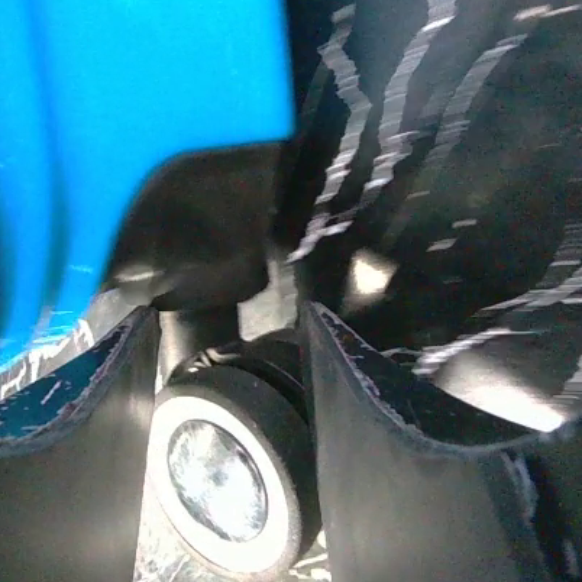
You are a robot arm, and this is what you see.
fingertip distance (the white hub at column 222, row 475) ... 40 millimeters
